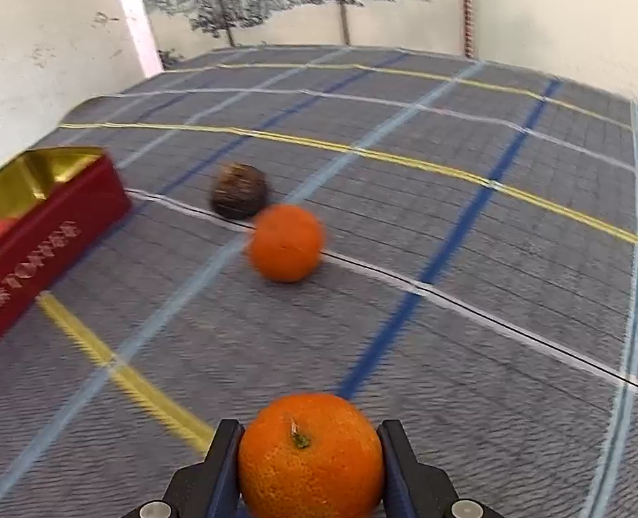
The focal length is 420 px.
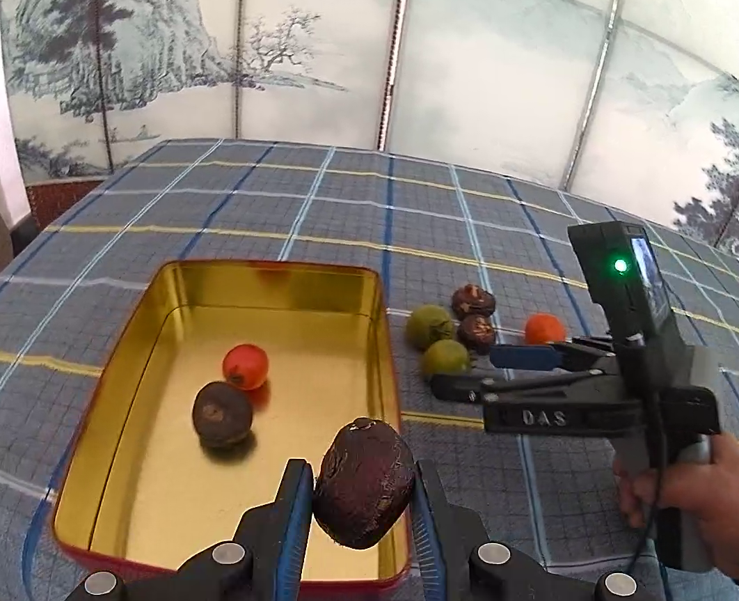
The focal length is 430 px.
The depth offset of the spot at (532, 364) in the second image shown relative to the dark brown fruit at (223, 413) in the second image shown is 2 in.
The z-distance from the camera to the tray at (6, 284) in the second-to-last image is 8 in.
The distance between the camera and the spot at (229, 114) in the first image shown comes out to 16 in.
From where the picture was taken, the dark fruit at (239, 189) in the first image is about 10 in away.
